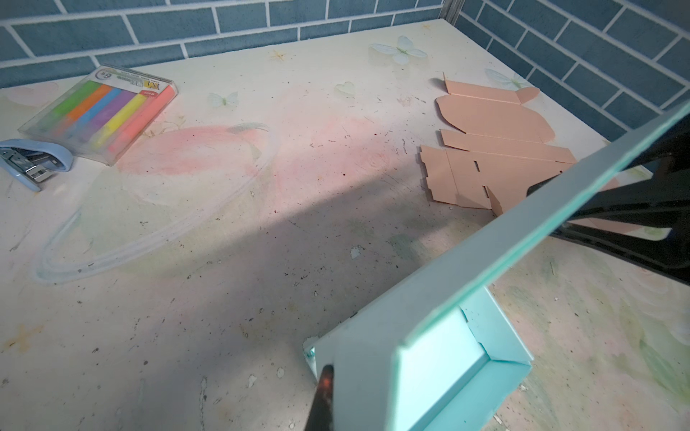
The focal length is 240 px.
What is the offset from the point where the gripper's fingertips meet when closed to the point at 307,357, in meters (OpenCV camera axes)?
(-0.025, 0.051, 0.121)

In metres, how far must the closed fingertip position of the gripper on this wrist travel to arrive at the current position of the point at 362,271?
0.170

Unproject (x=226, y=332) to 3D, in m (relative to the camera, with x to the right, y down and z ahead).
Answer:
(-0.098, 0.080, 0.217)

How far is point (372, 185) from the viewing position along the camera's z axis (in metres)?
0.319

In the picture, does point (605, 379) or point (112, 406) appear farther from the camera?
point (605, 379)

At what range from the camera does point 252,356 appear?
0.690ft

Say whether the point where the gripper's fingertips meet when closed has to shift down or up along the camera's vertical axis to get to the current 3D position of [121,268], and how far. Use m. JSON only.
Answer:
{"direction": "up", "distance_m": 0.022}

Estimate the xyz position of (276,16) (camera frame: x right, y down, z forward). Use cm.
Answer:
(-11.1, -38.2, 45.2)

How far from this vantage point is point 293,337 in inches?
8.72

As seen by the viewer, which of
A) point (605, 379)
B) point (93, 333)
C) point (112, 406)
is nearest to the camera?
point (112, 406)

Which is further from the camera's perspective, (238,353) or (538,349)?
(538,349)

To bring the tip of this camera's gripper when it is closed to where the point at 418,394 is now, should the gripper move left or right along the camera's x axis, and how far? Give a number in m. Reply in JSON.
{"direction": "right", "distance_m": 0.071}

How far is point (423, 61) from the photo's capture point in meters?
0.496

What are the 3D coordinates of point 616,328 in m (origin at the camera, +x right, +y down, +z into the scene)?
(0.314, 0.095, 0.269)

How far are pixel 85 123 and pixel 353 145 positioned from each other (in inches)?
12.92

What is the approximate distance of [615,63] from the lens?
453mm

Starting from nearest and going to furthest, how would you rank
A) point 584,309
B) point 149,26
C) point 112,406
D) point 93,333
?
point 112,406, point 93,333, point 584,309, point 149,26

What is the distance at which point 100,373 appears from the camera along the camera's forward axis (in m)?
0.191

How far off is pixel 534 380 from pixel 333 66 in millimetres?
507

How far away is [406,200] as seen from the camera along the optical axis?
315 millimetres

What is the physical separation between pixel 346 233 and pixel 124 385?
0.230 meters

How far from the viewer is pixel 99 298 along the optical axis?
8.52 inches

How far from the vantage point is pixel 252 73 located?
1.312 feet

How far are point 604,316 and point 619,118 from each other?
0.436 meters

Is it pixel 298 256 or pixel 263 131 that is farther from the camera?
pixel 263 131

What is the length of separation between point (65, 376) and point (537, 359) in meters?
0.418

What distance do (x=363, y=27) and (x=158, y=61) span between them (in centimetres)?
42.6
